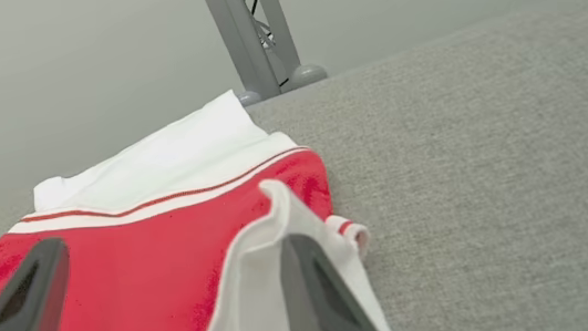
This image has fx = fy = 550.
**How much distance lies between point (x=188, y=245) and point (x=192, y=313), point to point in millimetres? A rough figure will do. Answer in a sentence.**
distance from point (x=188, y=245) to point (x=192, y=313) is roughly 37 millimeters

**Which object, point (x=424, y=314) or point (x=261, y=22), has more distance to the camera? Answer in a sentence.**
Ranking point (x=424, y=314) and point (x=261, y=22) by depth, the farther comes out as point (x=261, y=22).

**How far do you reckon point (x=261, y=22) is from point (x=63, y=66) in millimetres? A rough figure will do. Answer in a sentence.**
Measured in 3D, the distance from point (x=261, y=22) to point (x=63, y=66) is 226 millimeters.

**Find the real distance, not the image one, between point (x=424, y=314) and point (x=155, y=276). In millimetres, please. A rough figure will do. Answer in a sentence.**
Point (x=424, y=314) and point (x=155, y=276) are 94 millimeters apart.

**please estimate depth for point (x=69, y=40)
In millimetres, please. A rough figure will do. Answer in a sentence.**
Point (x=69, y=40) lies at roughly 574 millimeters from the camera.

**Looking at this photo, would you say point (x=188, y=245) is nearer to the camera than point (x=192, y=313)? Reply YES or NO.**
NO.

